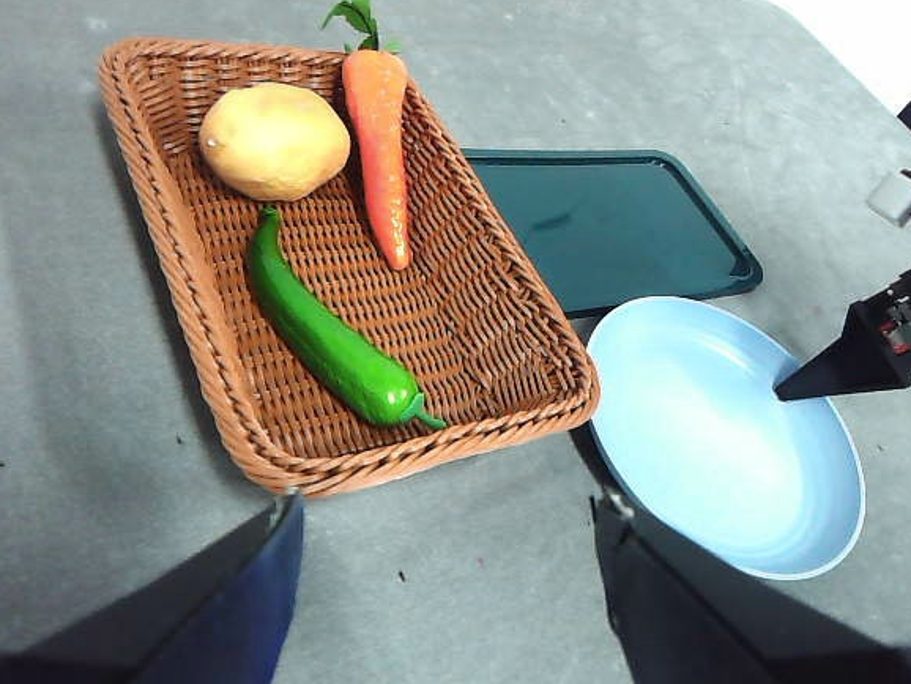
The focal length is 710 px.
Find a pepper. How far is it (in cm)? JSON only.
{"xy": [323, 328], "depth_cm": 35.1}
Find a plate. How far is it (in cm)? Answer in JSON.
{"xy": [722, 442], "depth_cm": 46.9}
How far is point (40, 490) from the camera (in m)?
0.299
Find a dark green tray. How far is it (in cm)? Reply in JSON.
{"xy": [612, 218], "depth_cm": 56.5}
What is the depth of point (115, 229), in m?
0.391
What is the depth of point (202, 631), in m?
0.088
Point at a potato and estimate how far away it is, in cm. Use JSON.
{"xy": [276, 142], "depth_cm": 38.5}
